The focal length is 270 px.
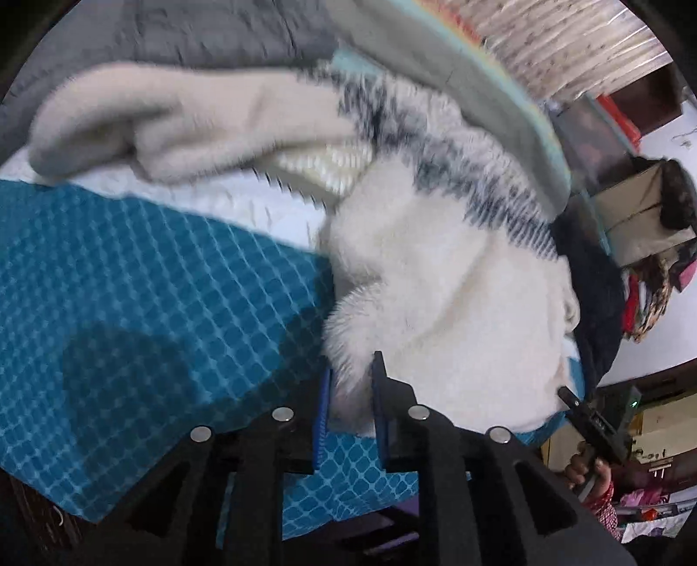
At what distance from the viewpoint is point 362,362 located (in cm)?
12.7

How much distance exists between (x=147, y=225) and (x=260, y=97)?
159 mm

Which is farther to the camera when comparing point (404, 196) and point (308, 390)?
point (404, 196)

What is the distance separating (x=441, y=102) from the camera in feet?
1.264

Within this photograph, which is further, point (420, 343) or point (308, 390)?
point (420, 343)

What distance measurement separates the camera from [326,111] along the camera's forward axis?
8.85 inches

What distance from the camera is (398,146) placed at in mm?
260

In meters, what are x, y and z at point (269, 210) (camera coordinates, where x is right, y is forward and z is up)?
(-0.054, 0.172, 0.058)

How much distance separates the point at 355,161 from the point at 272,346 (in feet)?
0.567

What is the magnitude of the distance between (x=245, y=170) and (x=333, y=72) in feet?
0.808

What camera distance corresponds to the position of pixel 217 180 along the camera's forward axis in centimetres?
15.7

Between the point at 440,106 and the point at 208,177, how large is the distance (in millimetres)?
434

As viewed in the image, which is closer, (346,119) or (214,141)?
(214,141)

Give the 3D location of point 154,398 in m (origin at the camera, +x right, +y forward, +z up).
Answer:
(-0.098, 0.102, -0.052)

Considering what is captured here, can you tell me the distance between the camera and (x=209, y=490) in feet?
0.162

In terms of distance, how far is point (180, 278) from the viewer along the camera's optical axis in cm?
12.9

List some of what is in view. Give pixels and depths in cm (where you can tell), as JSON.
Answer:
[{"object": "dark navy garment", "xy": [597, 304]}, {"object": "fluffy white garment", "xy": [444, 304]}, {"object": "grey cloth", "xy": [217, 31]}, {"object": "teal checked cover", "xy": [144, 296], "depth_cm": 11.5}]

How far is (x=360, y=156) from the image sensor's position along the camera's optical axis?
0.735 ft
